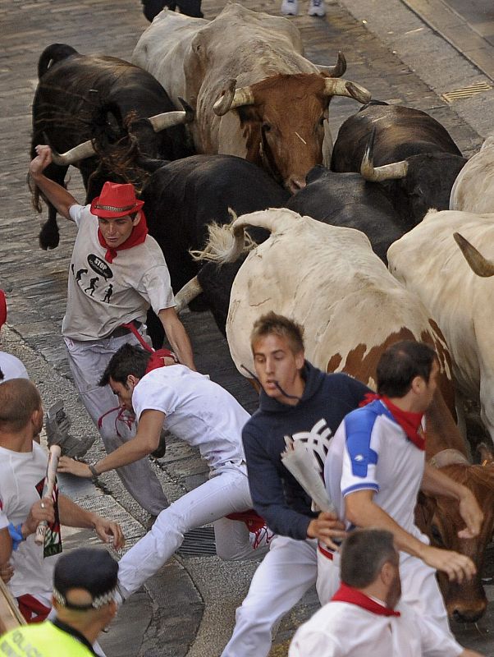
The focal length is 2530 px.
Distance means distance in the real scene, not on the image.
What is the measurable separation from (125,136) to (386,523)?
10912 mm

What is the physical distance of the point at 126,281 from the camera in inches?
610

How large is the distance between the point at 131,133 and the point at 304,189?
8.34 feet

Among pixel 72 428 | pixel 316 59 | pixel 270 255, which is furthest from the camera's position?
pixel 316 59

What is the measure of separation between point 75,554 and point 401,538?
131 centimetres

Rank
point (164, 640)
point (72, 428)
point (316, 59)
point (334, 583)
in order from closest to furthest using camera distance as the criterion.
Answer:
point (334, 583), point (164, 640), point (72, 428), point (316, 59)

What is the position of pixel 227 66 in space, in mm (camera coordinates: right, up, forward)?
(-171, 2326, 22453)

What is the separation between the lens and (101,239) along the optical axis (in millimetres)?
15500

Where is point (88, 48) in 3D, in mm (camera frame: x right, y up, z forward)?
(-2100, 3706, 33469)

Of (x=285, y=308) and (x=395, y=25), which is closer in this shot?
(x=285, y=308)

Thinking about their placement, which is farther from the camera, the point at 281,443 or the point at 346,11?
the point at 346,11

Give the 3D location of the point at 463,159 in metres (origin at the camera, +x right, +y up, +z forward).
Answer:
(1.62, 1.26, 18.97)

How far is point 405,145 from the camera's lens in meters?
20.4

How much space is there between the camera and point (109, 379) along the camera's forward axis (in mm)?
13586

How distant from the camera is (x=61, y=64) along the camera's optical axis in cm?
2516

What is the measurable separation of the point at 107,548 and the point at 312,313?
6.19 feet

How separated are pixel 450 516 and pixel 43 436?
6624 millimetres

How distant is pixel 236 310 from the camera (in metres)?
15.3

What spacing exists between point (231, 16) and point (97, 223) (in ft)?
27.7

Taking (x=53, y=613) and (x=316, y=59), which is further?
(x=316, y=59)

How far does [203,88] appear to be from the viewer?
23.0 meters

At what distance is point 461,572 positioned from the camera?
877 centimetres

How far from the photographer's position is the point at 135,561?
40.5 feet
